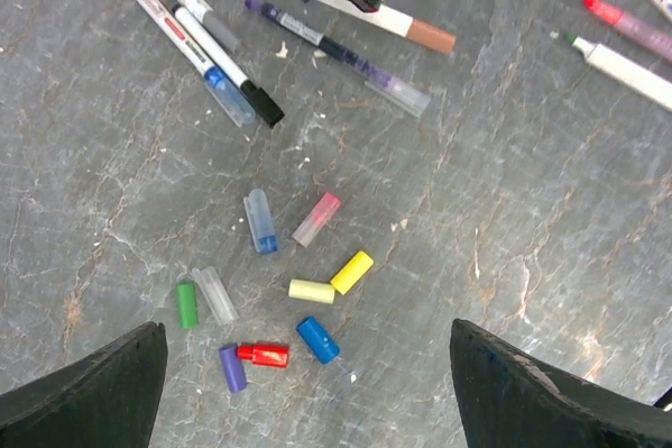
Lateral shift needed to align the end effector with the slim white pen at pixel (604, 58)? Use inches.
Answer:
7.7 inches to the right.
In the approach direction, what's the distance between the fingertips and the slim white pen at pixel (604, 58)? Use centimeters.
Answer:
Roughly 22.6 centimeters.
